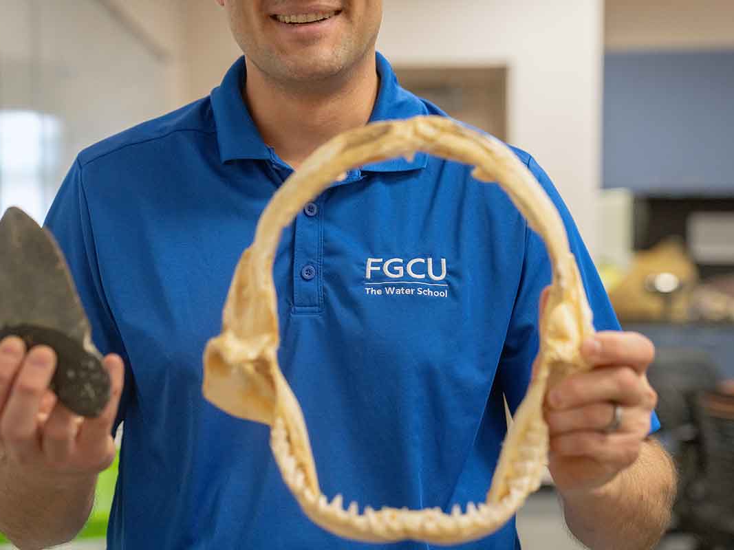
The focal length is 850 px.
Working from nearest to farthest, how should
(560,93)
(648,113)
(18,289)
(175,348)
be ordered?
(18,289), (175,348), (560,93), (648,113)

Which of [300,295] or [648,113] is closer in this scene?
[300,295]

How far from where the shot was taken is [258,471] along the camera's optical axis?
110 cm

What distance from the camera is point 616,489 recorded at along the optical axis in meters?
1.04

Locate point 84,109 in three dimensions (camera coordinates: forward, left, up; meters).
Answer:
(2.94, 0.97, 0.57)

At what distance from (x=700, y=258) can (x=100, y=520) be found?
214 inches

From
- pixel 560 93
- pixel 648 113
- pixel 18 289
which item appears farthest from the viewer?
pixel 648 113

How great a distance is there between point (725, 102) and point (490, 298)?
4881 millimetres

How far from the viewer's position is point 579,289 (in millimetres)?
854

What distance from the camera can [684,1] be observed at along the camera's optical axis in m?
5.61

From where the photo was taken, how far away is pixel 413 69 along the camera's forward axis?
419 centimetres

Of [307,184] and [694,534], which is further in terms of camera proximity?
[694,534]

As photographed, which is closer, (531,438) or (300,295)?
(531,438)

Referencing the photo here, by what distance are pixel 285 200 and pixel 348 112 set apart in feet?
1.37

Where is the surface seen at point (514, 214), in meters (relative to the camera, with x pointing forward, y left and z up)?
(1.17, -0.20, 0.08)

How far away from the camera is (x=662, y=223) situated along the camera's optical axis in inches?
241

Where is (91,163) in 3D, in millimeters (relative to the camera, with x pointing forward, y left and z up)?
(1205, 389, 158)

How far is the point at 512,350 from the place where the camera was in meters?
1.19

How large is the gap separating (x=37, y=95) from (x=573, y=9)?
2.63 m

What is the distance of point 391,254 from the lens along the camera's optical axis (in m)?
1.14

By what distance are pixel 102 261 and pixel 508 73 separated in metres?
3.32

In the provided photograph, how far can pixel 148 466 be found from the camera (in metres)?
1.17

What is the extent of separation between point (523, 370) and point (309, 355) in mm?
306
